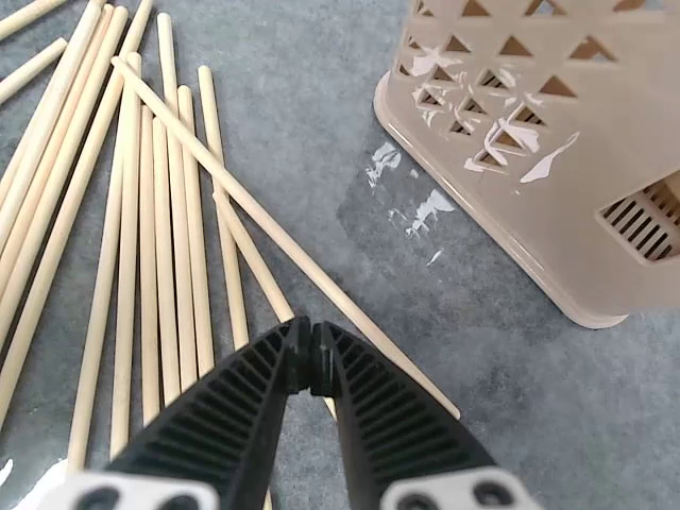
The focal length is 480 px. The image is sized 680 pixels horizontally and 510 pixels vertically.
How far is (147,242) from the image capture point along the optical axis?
188 millimetres

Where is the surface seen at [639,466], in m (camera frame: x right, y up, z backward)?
(0.115, -0.084, -0.191)

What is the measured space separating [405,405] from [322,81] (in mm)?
162

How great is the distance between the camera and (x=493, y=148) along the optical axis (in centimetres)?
16.7

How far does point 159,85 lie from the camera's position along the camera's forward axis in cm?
20.6

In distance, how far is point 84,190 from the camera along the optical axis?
0.190 metres

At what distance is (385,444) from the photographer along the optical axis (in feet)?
0.278

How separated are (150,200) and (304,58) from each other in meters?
0.092

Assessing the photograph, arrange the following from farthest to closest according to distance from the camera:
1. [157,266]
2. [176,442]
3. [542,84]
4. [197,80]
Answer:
[197,80] > [157,266] > [542,84] > [176,442]

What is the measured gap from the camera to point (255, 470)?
0.083 m

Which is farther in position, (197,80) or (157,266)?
(197,80)

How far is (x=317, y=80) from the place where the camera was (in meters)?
0.214

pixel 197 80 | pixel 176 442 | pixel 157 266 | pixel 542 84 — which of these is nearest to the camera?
pixel 176 442

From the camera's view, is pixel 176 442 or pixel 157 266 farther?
pixel 157 266

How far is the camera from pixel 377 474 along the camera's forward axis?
7.8 cm

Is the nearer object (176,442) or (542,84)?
(176,442)

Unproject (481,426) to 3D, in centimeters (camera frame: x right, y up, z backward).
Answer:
(5.1, -6.7, -18.8)

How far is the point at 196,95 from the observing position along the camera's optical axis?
0.207 m

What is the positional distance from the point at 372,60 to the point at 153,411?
17.3cm

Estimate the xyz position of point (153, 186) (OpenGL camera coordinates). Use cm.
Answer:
(-8.0, 2.8, -19.5)

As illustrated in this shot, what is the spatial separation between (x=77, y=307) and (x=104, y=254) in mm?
22

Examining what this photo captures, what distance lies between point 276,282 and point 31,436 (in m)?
0.102
